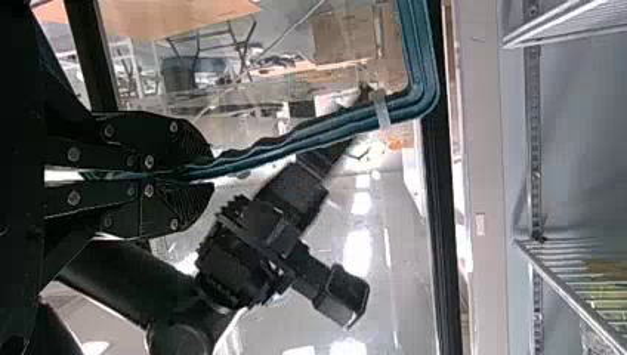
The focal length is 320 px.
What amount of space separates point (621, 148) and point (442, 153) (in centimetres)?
49.0

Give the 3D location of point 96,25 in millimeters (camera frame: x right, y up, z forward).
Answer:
(-641, 445, 939)

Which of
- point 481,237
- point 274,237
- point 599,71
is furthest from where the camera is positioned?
point 481,237

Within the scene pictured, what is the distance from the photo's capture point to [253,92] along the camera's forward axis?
2.967 ft

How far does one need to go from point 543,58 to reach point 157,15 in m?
1.06

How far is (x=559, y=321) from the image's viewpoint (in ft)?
2.97

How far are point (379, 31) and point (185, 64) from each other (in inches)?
22.05

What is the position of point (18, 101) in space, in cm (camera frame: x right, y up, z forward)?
(-6.4, 1.6, 6.9)

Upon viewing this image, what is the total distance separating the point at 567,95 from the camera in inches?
31.98

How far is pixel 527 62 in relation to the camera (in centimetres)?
81.3

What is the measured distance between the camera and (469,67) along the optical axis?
873 mm

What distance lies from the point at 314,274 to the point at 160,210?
7.29 inches

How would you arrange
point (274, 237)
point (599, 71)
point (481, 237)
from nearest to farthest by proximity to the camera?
point (274, 237), point (599, 71), point (481, 237)

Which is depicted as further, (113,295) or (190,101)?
(190,101)

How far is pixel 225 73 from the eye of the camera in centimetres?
92.1

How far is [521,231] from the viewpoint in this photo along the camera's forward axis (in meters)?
0.92

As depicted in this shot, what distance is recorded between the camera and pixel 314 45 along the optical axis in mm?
854

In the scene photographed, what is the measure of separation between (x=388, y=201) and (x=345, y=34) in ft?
1.46

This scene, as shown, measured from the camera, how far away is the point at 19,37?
7.2 centimetres

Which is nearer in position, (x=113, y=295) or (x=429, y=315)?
(x=113, y=295)

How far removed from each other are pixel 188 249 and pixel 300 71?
1.874 feet

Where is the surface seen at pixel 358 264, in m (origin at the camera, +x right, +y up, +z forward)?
(0.116, -0.228, 0.829)

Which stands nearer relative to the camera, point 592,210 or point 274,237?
point 274,237
